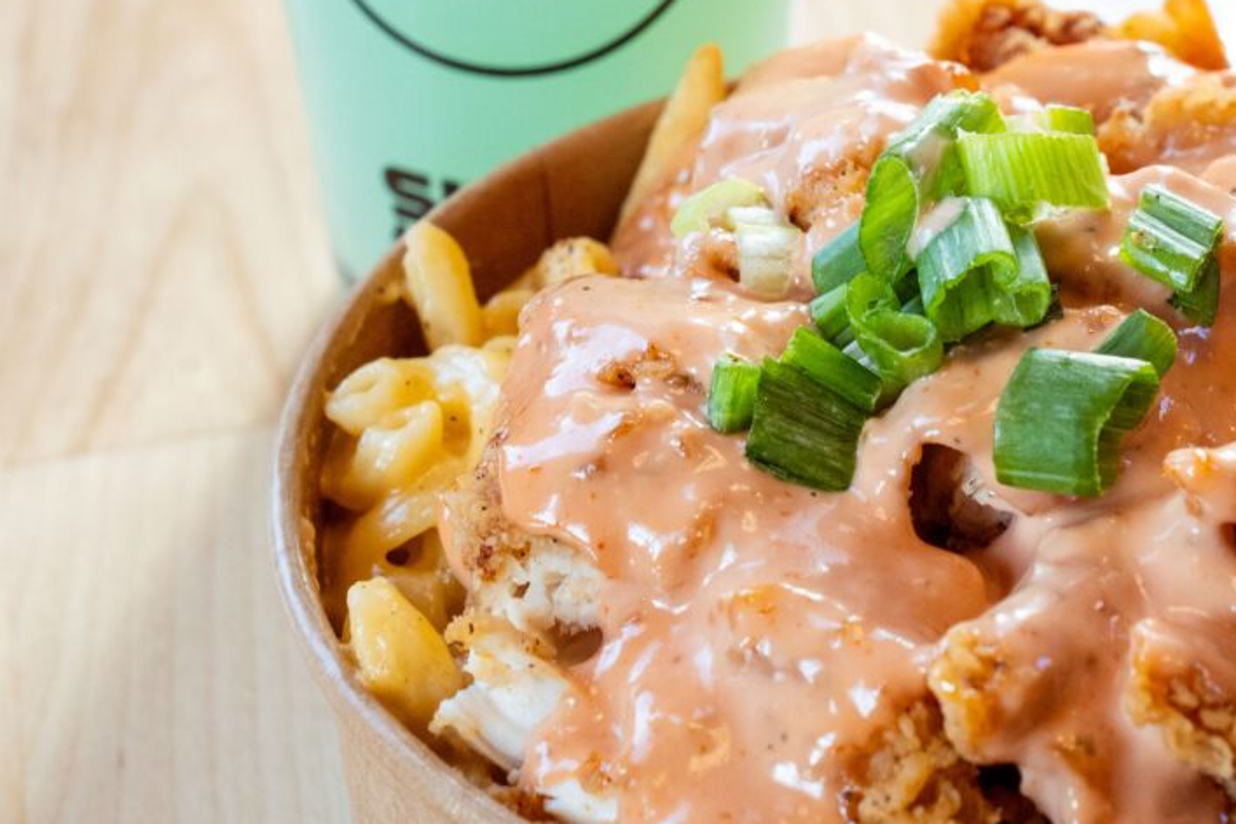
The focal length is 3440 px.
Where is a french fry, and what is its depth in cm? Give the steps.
Pixel: (678, 123)
Opposite edges: (618, 226), (720, 49)
Span in the image = sqrt((720 - 618)^2 + (226 - 49)^2) = 204 px
True span: about 2.3 cm
Depth = focal length * true span / span in the image = 3440 * 2.3 / 204 = 38.8 cm
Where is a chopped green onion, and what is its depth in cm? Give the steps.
Pixel: (1069, 419)
Opposite edges: (997, 477), (1142, 360)
Span in the image = sqrt((1142 - 997)^2 + (477 - 360)^2) = 186 px
True span: about 1.8 cm
Depth = focal length * true span / span in the image = 3440 * 1.8 / 186 = 33.3 cm
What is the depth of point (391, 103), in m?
0.458
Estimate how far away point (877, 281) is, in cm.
34.4
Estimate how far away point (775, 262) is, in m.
0.357
